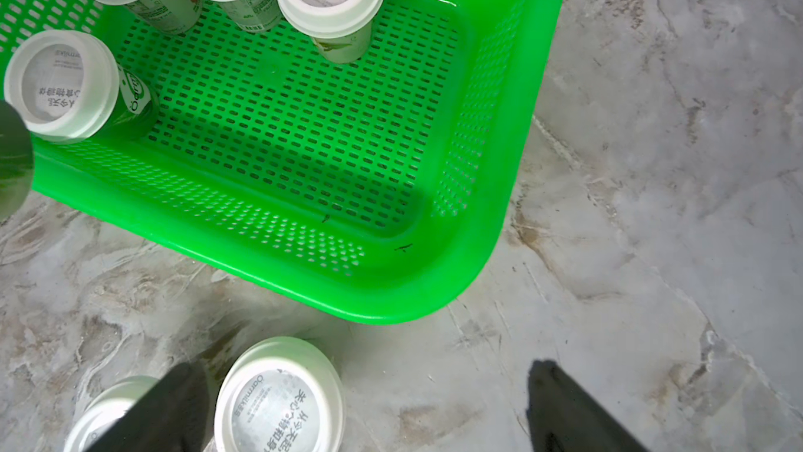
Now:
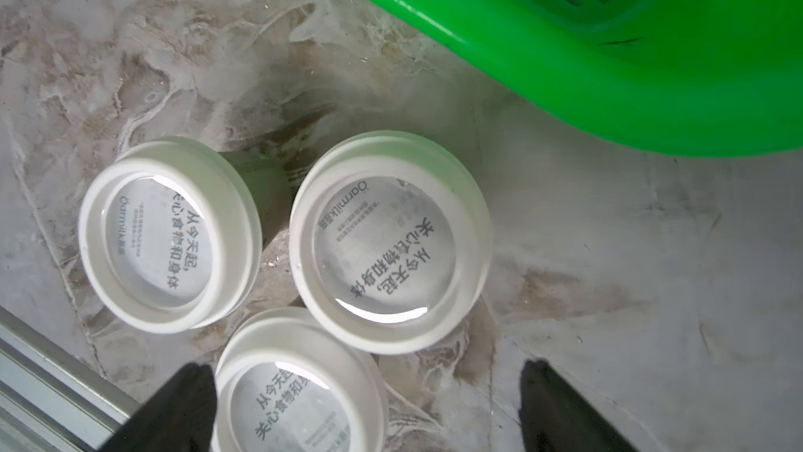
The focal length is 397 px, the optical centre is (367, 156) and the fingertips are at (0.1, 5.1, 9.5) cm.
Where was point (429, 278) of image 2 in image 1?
[310, 431]
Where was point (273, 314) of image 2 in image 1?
out of view
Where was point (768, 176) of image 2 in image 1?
[516, 302]
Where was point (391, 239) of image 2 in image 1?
[282, 411]
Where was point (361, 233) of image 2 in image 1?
[263, 412]
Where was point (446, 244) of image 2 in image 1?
[313, 404]
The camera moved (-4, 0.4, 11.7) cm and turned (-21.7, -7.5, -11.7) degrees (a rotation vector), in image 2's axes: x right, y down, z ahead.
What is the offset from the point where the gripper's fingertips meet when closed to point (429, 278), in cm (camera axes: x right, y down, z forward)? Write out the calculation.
In image 1: (310, 431)
Lens distortion: small
With the camera's turn undone = (310, 431) rotated by (21.7, 7.5, 11.7) degrees = (336, 237)
Parallax in x = 336 - 429 = -93 px
Pixels from centre = 336 - 367 = -31 px
Depth = (focal length × move right - pixels from centre × move ahead) / parallax = (397 × (-4) - (-31) × 11.7) / (-93) = (-1588 - (-362.7)) / (-93) = -1225.3 / (-93) = 13.2 cm
Right of the camera ≈ 2.1 cm
Down from the camera ≈ 3.8 cm
From the fingertips = (right, down, depth) - fingertips = (2.1, 3.8, 13.2) - (0.1, 5.1, 9.5) = (2.0, -1.3, 3.7) cm
Between the fingers? no
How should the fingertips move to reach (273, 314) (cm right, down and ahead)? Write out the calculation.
In image 1: out of view, so can't triangulate
Depth by eye ≈ 15.4 cm
Right of the camera ≈ -3.6 cm
Down from the camera ≈ 5.7 cm
From the fingertips = (right, down, depth) - fingertips = (-3.6, 5.7, 15.4) - (0.1, 5.1, 9.5) = (-3.7, 0.6, 5.9) cm
Between the fingers? no
